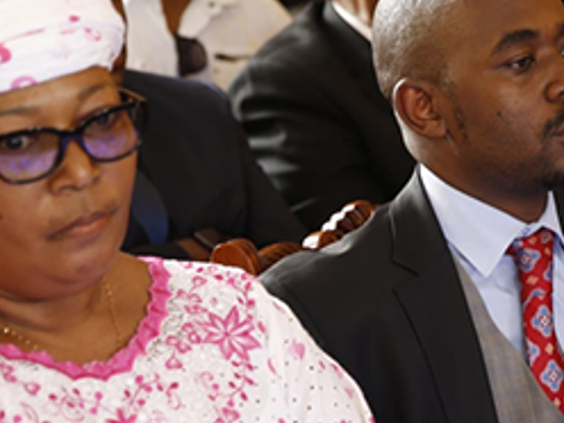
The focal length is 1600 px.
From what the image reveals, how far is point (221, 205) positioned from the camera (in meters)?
3.29

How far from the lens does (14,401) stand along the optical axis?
173 centimetres

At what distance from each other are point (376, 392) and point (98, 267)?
0.58 meters

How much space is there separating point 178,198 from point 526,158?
106 centimetres

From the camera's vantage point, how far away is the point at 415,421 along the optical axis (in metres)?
2.19

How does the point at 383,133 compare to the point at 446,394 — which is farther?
the point at 383,133

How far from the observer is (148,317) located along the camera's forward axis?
1893 mm

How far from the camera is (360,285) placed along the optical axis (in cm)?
227

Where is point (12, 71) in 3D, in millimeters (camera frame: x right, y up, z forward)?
(-282, 147, 1728)

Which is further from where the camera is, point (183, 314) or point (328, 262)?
point (328, 262)

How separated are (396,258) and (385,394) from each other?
203mm

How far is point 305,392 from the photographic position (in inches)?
77.3

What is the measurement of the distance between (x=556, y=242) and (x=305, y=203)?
1360 millimetres

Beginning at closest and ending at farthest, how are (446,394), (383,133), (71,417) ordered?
(71,417)
(446,394)
(383,133)

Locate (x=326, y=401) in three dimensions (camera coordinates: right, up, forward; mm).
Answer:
(54, -234, 1971)

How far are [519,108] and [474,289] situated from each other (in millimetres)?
279

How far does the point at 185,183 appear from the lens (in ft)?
10.7

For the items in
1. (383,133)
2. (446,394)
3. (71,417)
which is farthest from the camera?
(383,133)

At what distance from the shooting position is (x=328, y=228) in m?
2.52

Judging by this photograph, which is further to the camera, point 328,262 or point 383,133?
point 383,133

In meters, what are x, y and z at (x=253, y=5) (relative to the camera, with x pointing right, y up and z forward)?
(-0.08, 0.59, 4.64)

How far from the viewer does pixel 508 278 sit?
236cm

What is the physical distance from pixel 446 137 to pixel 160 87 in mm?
1117
